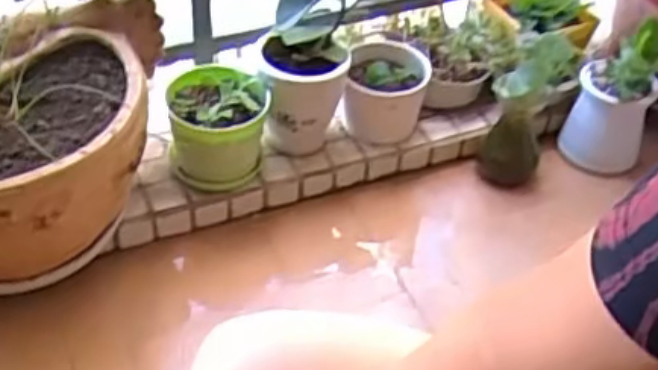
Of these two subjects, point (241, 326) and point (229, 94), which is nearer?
point (241, 326)

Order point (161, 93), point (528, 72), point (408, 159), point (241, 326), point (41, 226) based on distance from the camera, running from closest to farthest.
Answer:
point (241, 326) → point (41, 226) → point (528, 72) → point (161, 93) → point (408, 159)

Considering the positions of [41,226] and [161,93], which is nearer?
[41,226]

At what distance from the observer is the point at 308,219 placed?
1.16 m

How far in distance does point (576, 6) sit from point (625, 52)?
0.14 metres

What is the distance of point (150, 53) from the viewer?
1.00 meters

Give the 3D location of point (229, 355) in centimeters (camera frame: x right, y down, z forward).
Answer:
(-4.8, 8.3, 41.1)

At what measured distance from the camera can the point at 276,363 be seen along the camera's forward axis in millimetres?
399

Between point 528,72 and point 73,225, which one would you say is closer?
point 73,225

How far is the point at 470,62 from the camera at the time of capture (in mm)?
1211

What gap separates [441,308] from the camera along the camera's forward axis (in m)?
1.05

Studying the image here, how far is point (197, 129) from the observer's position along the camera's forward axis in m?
1.00

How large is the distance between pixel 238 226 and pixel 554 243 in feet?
1.41

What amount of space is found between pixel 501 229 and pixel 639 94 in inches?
10.18

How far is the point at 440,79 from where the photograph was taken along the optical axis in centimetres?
119.7

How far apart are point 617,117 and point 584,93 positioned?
7.5 cm

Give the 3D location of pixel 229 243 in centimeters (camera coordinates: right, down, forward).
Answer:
(-13.2, 7.7, 112.1)

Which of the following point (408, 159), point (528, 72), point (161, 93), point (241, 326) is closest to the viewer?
point (241, 326)

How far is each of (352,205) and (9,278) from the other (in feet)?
1.54

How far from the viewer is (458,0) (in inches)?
50.96

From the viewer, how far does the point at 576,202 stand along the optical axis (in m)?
1.20

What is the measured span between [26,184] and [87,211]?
0.09m

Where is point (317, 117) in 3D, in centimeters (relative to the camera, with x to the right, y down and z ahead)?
(-1.5, -8.7, 109.5)
